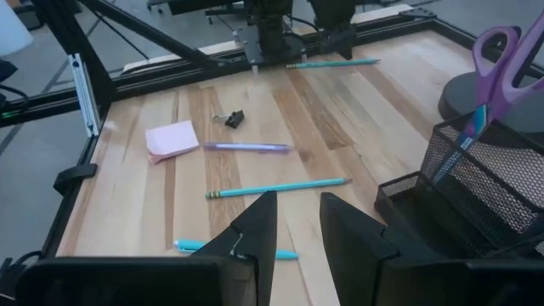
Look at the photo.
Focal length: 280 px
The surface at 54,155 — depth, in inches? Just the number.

69.4

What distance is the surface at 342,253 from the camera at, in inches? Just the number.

3.2

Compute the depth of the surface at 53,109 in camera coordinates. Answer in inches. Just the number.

21.4

